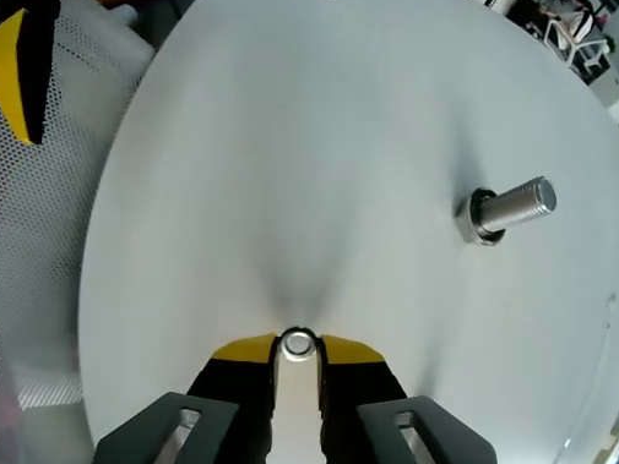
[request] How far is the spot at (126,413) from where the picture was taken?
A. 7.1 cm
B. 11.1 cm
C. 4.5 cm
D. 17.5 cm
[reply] B
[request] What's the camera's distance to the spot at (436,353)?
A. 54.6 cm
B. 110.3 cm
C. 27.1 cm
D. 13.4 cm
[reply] D
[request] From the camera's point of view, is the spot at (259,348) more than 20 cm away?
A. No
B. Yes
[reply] A
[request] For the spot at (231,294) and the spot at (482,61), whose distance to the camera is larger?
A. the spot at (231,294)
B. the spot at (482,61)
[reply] B
